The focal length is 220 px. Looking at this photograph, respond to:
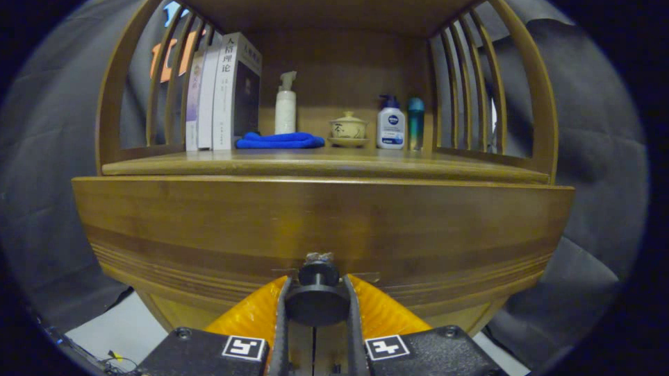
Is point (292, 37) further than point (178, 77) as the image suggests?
Yes

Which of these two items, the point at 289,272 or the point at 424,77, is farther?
the point at 424,77

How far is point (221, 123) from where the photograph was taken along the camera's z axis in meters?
0.33

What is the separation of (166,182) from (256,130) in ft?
1.20

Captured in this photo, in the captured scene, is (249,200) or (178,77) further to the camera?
(178,77)

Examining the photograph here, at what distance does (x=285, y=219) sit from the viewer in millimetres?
143

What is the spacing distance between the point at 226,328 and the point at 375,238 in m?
0.11

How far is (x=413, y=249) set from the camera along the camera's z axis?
0.15 meters

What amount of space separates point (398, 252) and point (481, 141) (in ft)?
1.00

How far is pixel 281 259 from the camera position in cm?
14.8

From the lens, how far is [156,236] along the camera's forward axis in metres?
0.14

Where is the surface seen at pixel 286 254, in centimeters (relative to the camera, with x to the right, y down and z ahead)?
(-3.3, 5.3, 14.7)

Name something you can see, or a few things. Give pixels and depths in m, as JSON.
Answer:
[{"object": "white pump bottle", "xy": [285, 105], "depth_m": 0.426}, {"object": "white lotion bottle", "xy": [390, 123], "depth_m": 0.458}, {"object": "countertop", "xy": [321, 164], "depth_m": 0.147}, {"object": "folded blue cloth", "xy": [280, 141], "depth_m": 0.357}, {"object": "saucer", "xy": [347, 143], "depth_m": 0.426}]

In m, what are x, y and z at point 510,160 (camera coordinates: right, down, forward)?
(0.260, -0.047, 0.248)

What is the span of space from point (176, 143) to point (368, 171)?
13.80 inches

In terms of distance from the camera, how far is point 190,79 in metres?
0.30

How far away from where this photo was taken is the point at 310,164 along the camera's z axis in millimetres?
147

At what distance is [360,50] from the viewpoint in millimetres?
438
